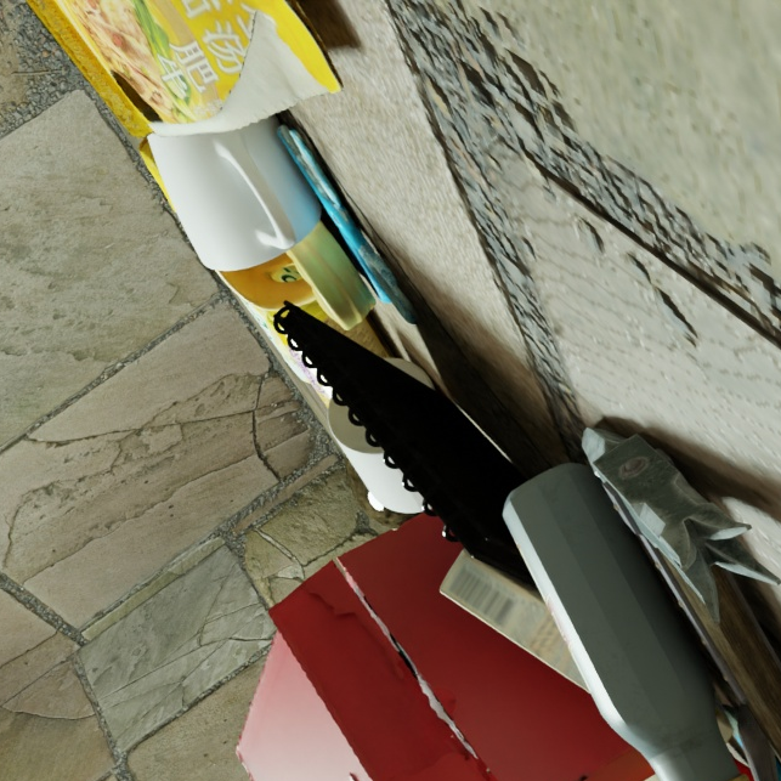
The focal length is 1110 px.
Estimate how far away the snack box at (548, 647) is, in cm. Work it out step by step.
Endpoints: (450, 566), (729, 741)
True size: about 16.5 cm
Apparent size = sqrt((729 - 450)^2 + (741 - 566)^2) = 329 px
Depth = focal length * true size / apparent size = 1110 * 16.5 / 329 = 55.7 cm
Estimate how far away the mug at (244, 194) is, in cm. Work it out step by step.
Endpoints: (198, 134), (264, 263)
True size: about 8.4 cm
Apparent size = sqrt((264 - 198)^2 + (263 - 134)^2) = 145 px
Depth = focal length * true size / apparent size = 1110 * 8.4 / 145 = 64.3 cm
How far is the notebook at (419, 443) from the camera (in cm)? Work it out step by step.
Endpoints: (289, 303), (531, 586)
True size: about 20.8 cm
Apparent size = sqrt((531 - 289)^2 + (586 - 303)^2) = 372 px
Depth = focal length * true size / apparent size = 1110 * 20.8 / 372 = 62.1 cm
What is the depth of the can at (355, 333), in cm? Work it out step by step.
Endpoints: (264, 316), (332, 394)
True size: about 7.9 cm
Apparent size = sqrt((332 - 264)^2 + (394 - 316)^2) = 103 px
Depth = focal length * true size / apparent size = 1110 * 7.9 / 103 = 85.1 cm
